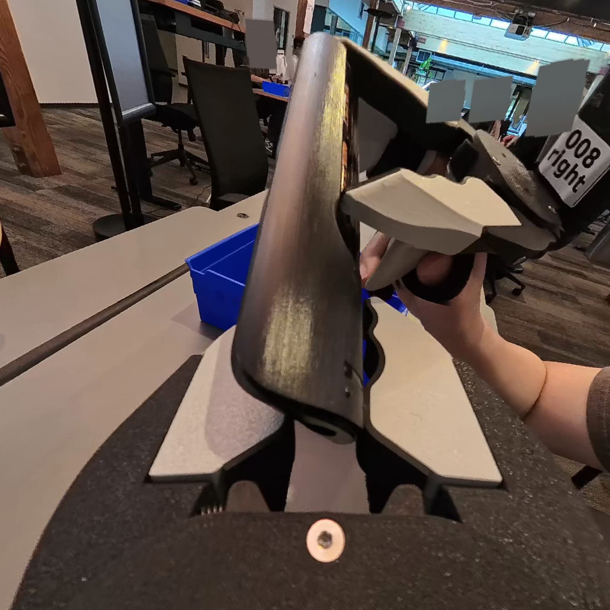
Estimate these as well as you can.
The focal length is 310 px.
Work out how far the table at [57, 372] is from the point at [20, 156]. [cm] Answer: About 298.9cm.
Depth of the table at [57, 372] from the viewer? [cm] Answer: The depth is 37.6cm.
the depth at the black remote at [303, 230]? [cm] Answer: Roughly 7.9cm from the viewpoint.
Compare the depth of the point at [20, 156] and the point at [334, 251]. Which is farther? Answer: Probably the point at [20, 156].
